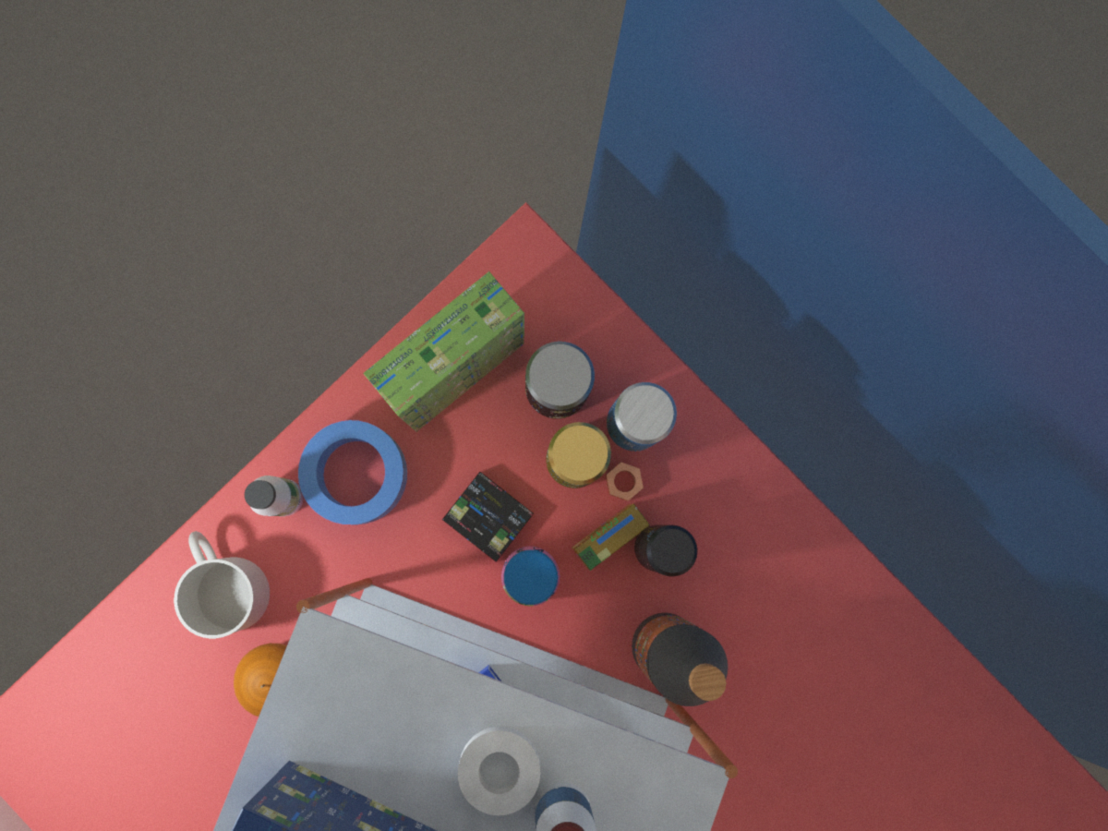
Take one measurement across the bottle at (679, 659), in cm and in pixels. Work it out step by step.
Real size ~ 7.2 cm
Edges: (654, 685), (707, 632)
Size in the image = sqrt((707 - 654)**2 + (685 - 632)**2) = 75 px
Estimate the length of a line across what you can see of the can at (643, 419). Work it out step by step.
Real size ~ 6.4 cm
Edges: (619, 395), (662, 438)
Size in the image = sqrt((662 - 619)**2 + (438 - 395)**2) = 61 px
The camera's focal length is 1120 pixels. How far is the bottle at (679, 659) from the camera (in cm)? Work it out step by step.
Depth = focal length * real size / size in the image = 1120 * 7.2 / 75 = 107.5 cm
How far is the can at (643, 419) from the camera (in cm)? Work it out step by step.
Depth = focal length * real size / size in the image = 1120 * 6.4 / 61 = 117.5 cm
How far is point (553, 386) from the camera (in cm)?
119.0
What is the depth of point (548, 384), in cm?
119.0
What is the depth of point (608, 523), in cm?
122.0
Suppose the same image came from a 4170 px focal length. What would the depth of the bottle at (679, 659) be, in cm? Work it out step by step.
Depth = focal length * real size / size in the image = 4170 * 7.2 / 75 = 400.3 cm
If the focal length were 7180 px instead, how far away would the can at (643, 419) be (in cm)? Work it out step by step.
Depth = focal length * real size / size in the image = 7180 * 6.4 / 61 = 753.3 cm
